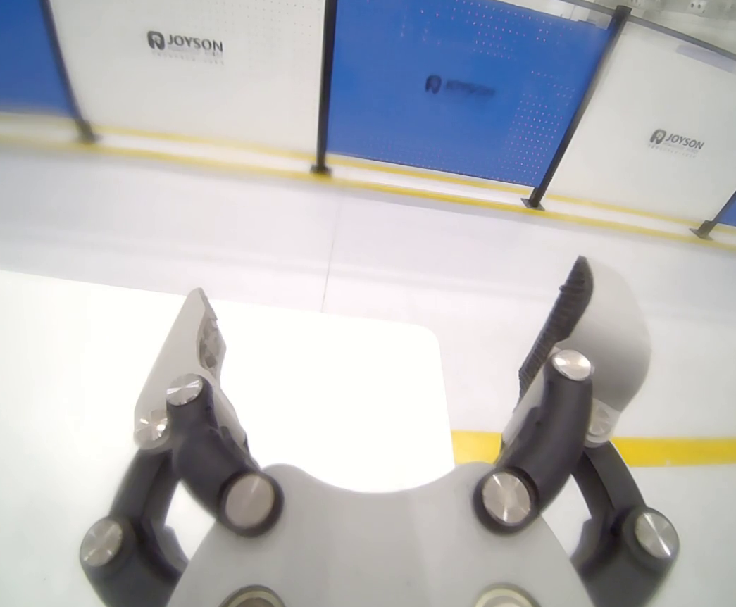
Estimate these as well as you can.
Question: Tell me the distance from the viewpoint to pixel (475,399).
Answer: 1.150 meters, roughly.

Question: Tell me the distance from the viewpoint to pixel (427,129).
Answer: 1.859 meters, roughly.

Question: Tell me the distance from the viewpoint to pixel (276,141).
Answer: 1.962 meters, roughly.

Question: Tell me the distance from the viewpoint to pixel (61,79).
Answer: 1.752 meters, roughly.

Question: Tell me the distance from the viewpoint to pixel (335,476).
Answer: 0.351 meters, roughly.

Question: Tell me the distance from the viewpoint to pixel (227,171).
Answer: 1.854 meters, roughly.

